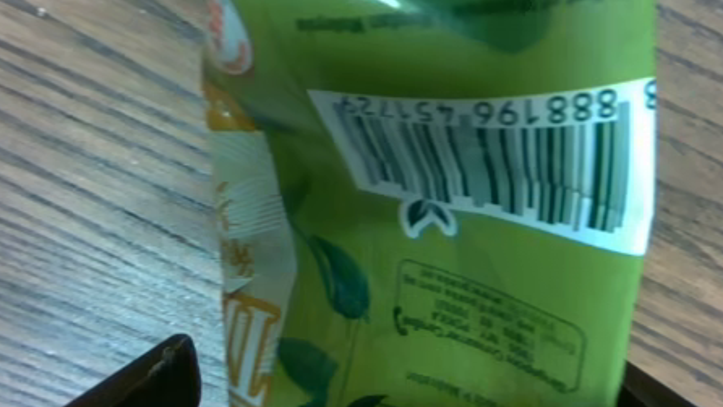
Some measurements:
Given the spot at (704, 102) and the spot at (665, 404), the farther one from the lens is the spot at (704, 102).
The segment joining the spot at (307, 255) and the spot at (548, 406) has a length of 4.1 cm.
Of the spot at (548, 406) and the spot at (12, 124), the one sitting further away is the spot at (12, 124).
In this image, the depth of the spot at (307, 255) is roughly 8.6 cm.
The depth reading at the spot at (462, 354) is 7.3 cm.
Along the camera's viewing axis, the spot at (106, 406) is 7.0 cm out.
